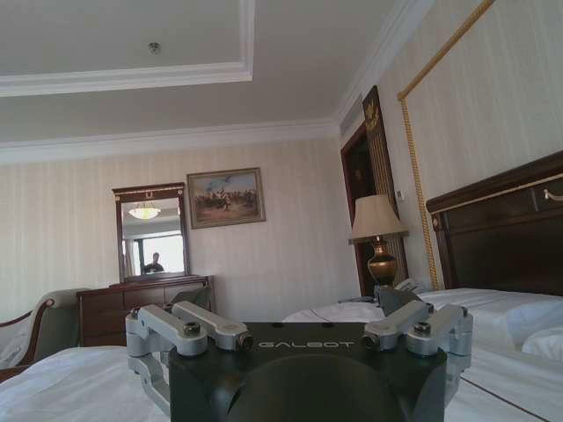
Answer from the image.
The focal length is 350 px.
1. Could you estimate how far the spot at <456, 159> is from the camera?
About 189.4 centimeters.
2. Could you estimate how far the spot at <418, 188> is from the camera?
About 230.3 centimeters.
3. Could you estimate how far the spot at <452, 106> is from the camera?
About 187.6 centimeters.
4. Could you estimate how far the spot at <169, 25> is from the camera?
About 235.7 centimeters.
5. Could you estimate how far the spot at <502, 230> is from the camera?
About 154.9 centimeters.
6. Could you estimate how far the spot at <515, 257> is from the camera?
About 149.1 centimeters.
